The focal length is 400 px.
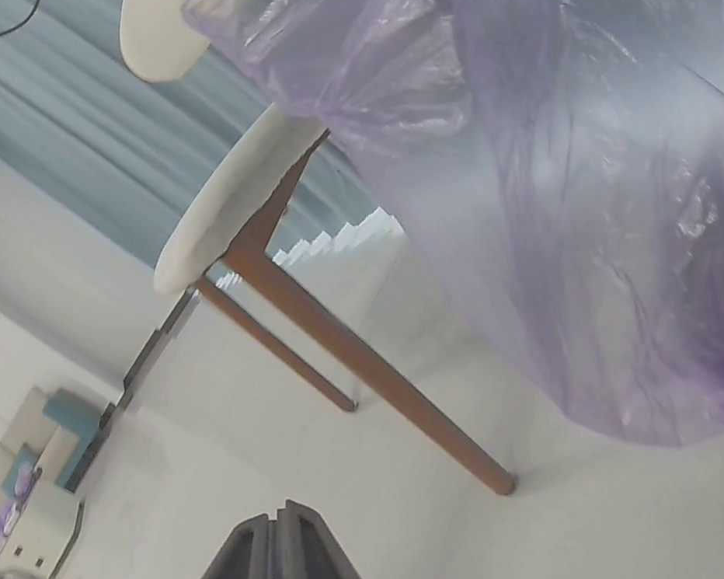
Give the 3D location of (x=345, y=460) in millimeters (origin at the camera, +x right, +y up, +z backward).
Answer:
(-23, -297, -674)

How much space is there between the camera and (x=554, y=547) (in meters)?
0.349

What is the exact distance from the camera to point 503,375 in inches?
21.64

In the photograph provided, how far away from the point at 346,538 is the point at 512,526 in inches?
10.24

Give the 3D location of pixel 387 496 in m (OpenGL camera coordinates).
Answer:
(0.044, -0.297, -0.550)

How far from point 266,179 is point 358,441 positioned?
0.533 metres

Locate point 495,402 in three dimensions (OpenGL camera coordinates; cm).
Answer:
(18.2, -14.8, -53.2)

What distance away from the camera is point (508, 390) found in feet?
1.730

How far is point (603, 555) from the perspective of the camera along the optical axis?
1.022ft

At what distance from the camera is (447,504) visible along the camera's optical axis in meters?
0.475

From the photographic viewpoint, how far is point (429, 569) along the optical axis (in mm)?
423

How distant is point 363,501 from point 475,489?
190 mm

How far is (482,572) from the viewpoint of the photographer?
1.244 feet

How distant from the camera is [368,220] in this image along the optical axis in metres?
1.283

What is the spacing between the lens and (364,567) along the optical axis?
483 millimetres
